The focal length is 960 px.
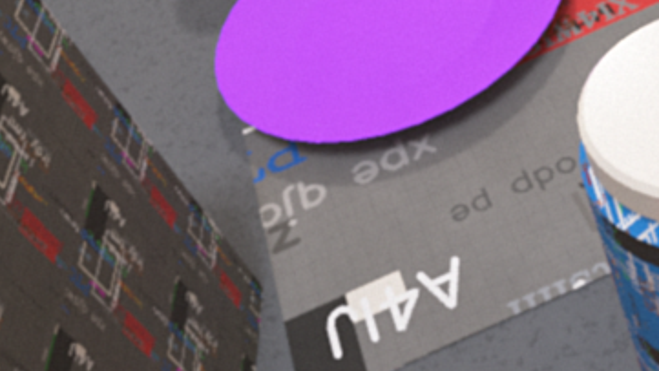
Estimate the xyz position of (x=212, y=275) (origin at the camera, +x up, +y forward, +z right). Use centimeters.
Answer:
(-3.8, 42.0, -4.9)

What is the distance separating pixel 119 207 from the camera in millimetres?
361

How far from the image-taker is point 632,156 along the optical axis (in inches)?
9.89

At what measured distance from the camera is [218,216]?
0.513 metres

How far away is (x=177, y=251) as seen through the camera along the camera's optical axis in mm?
395

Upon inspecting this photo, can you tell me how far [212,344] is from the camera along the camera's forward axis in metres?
0.405

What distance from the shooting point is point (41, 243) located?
0.311 metres

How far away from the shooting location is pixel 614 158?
9.97 inches

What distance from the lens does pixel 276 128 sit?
512 millimetres

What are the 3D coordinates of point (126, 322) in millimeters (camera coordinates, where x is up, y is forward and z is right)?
(-48, 347, -70)

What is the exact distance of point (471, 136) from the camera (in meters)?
0.478
